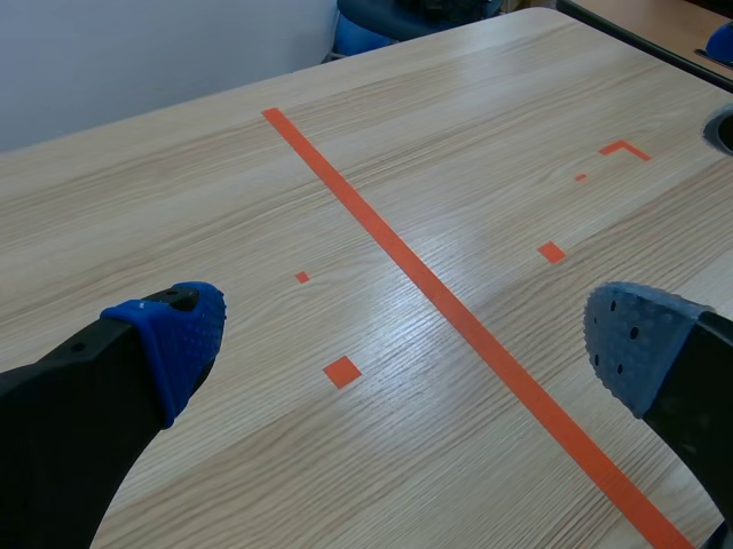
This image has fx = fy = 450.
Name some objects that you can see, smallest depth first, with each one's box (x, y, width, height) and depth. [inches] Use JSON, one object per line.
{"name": "blue object", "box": [101, 283, 125, 146], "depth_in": 3.8}
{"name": "orange tape strip", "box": [263, 109, 431, 440], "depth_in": 10.4}
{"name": "orange tape square", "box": [324, 356, 38, 33], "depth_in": 12.5}
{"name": "orange tape square", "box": [538, 241, 28, 22], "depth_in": 15.7}
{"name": "orange tape strip", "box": [599, 141, 53, 20], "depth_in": 19.8}
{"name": "blue object", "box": [334, 16, 59, 40], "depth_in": 61.8}

